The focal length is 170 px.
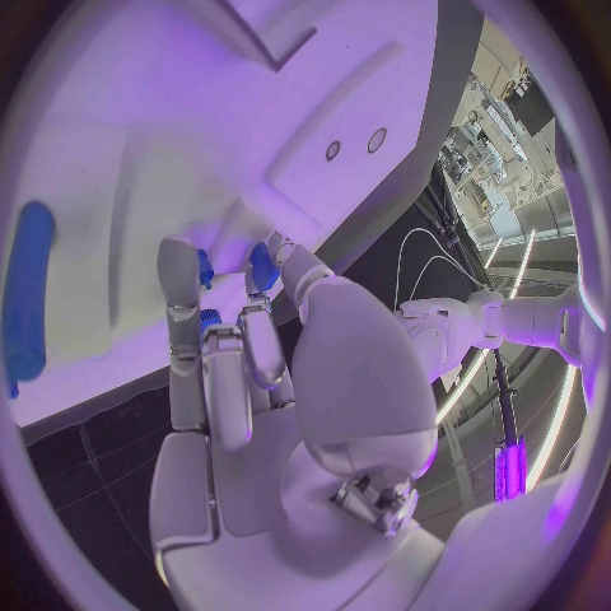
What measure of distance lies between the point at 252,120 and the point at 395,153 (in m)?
0.170

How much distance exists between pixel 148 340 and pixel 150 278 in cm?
7.7

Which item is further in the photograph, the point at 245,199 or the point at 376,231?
the point at 376,231

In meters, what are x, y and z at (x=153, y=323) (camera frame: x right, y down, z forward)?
(-0.126, 0.013, 0.116)

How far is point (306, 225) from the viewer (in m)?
0.168

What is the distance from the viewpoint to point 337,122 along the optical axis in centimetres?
7.8

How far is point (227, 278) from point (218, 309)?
0.172 feet

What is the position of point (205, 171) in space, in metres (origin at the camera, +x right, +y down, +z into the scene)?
(-0.045, -0.051, 0.065)

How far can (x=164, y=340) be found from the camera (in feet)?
0.489

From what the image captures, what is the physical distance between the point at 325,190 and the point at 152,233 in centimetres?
12.7

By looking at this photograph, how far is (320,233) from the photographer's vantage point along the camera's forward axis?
20.6cm

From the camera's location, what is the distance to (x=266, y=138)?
7.1 cm

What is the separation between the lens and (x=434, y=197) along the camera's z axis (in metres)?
0.515

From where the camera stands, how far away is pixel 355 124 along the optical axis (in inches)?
3.34

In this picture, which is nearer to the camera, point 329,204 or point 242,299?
point 329,204

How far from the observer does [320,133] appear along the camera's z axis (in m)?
0.079

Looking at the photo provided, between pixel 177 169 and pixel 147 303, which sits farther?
pixel 147 303
